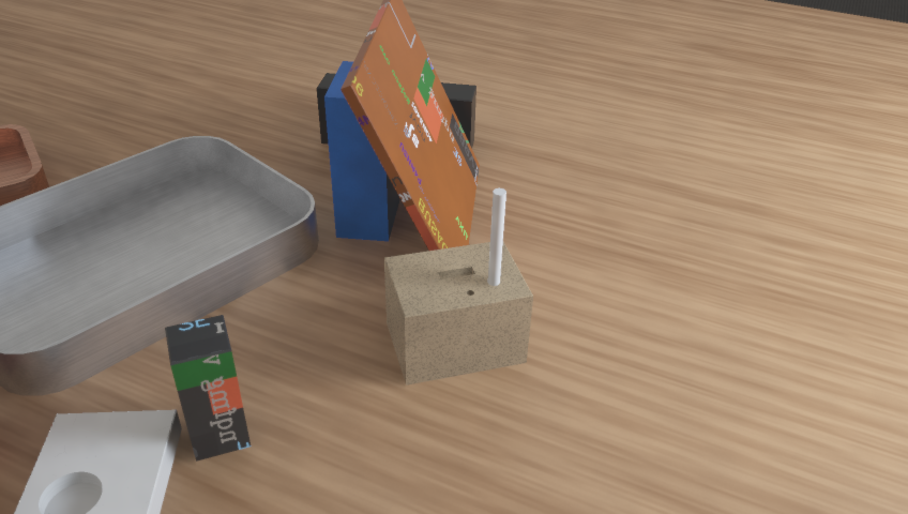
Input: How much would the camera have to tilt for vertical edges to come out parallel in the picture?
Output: Approximately 37 degrees
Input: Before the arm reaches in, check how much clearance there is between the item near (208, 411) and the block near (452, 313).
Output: Approximately 3 in
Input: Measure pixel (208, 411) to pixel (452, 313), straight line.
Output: Approximately 5 in
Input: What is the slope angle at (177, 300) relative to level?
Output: Approximately 90 degrees
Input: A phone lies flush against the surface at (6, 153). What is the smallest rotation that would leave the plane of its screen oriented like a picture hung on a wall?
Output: Approximately 90 degrees
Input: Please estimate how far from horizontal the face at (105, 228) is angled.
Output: Approximately 0 degrees
